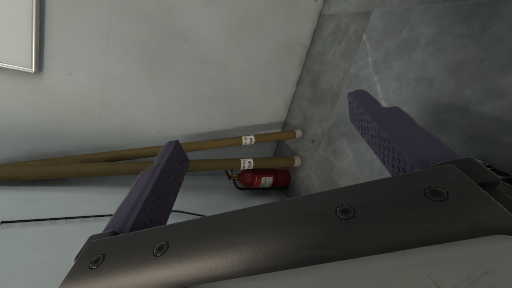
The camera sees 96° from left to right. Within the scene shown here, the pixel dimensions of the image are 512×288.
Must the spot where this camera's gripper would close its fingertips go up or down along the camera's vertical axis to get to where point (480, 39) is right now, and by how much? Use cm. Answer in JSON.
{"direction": "up", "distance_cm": 29.1}

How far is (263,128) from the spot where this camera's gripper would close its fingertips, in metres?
1.17

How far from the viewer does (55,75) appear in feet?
2.64

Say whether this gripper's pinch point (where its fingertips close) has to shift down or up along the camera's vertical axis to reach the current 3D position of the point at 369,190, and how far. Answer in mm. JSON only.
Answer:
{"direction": "down", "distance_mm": 21}

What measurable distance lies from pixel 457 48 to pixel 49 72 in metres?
1.33

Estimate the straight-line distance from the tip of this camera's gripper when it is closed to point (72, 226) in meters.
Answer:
0.83

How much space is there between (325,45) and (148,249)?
126.9 cm

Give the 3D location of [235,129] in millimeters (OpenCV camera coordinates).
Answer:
(-109, -77, 1233)

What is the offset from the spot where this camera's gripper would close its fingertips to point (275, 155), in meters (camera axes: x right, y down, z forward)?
(0.115, 0.079, 1.264)

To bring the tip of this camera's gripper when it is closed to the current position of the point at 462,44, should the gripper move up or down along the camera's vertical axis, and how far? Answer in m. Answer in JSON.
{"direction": "up", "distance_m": 0.291}

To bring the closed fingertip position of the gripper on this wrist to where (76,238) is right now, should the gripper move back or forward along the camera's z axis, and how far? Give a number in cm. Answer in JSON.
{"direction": "forward", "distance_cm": 51.8}

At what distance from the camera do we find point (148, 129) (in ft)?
3.35

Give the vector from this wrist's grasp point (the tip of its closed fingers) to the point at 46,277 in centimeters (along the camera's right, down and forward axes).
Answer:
(-50.0, 32.5, 39.7)

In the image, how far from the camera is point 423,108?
0.77 meters

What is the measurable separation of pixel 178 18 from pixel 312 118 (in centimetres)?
74.9

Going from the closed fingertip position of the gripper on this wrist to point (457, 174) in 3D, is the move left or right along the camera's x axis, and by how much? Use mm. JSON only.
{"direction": "right", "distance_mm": 45}

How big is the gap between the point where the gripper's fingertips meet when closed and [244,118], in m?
1.09

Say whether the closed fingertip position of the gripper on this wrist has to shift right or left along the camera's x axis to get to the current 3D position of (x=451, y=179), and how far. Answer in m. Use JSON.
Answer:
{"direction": "right", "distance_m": 0.043}

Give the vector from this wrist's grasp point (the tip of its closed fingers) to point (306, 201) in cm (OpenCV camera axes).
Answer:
(1.0, 2.5, -8.9)

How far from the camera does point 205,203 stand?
1.01 meters
